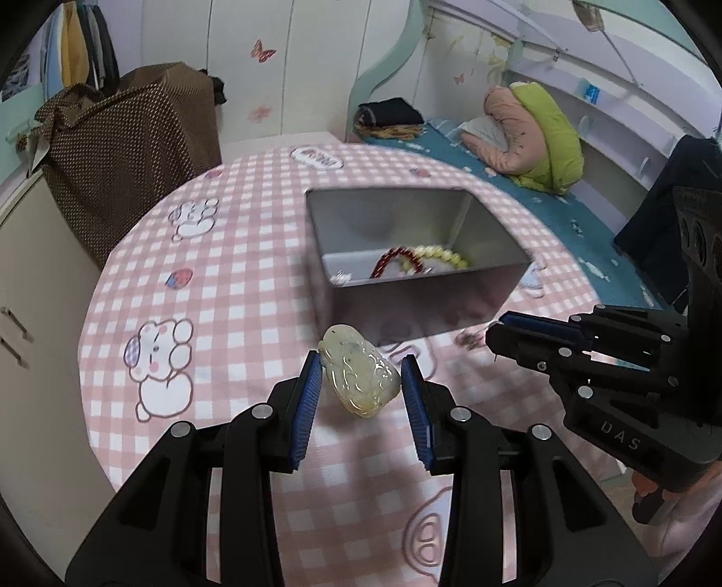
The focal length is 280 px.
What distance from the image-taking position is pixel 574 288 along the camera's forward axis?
0.844 ft

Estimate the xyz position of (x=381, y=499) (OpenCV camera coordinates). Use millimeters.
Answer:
(11, 114, 120)

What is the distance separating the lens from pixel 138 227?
0.791 ft

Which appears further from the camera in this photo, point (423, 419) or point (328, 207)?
point (328, 207)

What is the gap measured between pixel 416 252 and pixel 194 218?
0.779ft

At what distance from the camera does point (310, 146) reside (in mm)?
409

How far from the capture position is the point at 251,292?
204 mm

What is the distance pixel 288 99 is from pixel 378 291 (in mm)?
1472

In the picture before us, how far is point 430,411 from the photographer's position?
8.1 cm

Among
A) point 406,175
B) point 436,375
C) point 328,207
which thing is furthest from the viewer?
point 406,175

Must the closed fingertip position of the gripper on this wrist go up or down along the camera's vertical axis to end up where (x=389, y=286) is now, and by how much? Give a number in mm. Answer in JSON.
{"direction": "up", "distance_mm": 37}

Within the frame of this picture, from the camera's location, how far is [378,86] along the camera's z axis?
1250mm

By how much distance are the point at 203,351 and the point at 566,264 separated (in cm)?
39.9

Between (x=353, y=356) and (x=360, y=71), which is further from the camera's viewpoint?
(x=360, y=71)

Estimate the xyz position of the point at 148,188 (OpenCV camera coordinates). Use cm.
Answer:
(-56.4, -26.9, 53.6)

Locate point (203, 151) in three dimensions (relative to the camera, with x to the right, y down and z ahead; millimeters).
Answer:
(-524, -460, 729)

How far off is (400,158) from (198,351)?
15.70 inches

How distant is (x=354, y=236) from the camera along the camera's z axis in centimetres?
22.9

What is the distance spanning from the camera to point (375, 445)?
0.142 metres

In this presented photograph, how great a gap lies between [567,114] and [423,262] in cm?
178.0

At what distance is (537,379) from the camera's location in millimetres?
179

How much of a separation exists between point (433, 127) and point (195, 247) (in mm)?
1760

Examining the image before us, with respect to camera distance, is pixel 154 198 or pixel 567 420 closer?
pixel 567 420

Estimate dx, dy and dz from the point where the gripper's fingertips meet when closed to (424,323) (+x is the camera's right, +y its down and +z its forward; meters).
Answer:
(0.042, -0.013, 0.050)

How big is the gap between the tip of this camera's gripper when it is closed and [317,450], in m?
0.061

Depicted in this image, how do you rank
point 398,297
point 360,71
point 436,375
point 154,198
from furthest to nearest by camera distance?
point 360,71 > point 154,198 > point 436,375 > point 398,297

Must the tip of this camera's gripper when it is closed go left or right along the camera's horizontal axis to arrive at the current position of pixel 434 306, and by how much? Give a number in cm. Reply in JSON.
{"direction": "right", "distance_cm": 4.5}
